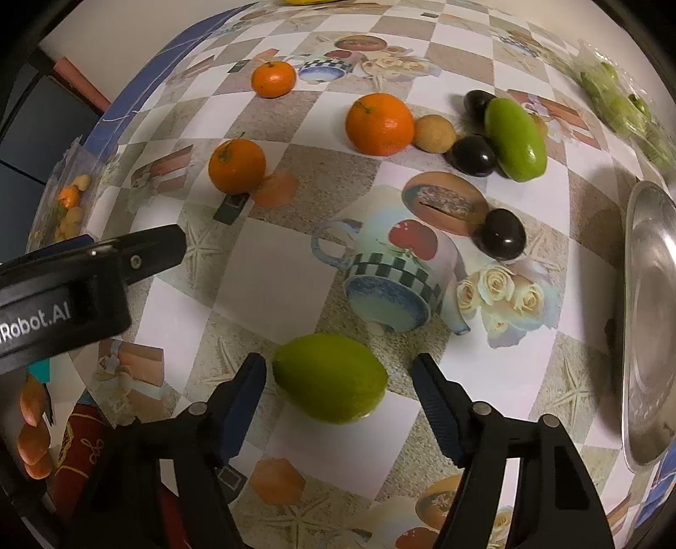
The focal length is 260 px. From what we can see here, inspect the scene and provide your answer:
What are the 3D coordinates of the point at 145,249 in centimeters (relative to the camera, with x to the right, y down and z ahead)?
(-7.3, -1.6, 7.8)

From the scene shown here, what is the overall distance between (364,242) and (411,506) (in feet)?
0.502

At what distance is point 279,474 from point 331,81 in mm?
285

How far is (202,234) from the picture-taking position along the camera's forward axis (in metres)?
0.160

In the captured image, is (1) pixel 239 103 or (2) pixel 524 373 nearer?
(2) pixel 524 373

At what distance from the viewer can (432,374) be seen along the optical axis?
92mm

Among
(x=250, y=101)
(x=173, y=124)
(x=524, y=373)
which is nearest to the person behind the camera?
(x=524, y=373)

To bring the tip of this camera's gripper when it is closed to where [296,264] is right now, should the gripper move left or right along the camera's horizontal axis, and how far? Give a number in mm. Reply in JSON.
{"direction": "left", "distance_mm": 23}

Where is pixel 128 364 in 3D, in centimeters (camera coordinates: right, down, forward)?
(-16.5, 5.9, 15.0)

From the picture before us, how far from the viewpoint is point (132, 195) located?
190mm

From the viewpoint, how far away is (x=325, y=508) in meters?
0.108

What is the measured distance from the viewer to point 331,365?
10.1cm

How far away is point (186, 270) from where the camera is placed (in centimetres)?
15.9

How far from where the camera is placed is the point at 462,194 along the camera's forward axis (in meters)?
0.133

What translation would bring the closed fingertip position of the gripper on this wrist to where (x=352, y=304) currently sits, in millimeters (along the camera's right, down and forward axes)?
(7, -29, 5)

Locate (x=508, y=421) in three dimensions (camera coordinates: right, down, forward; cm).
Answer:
(5.7, 4.4, 6.4)

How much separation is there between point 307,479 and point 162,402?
112mm

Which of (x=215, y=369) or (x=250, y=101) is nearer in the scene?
(x=215, y=369)

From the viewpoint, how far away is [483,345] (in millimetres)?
119

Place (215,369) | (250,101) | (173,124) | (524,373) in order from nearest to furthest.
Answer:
(524,373) → (215,369) → (250,101) → (173,124)

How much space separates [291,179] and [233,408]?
0.136 m

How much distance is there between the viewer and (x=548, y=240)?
0.118m

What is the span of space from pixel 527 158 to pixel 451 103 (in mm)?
81

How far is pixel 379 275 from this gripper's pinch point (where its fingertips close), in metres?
0.049

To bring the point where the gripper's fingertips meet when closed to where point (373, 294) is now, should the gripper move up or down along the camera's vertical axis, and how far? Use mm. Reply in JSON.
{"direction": "up", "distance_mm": 34}

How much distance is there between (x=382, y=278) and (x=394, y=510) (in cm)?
13.3

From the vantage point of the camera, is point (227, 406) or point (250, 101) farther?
point (250, 101)
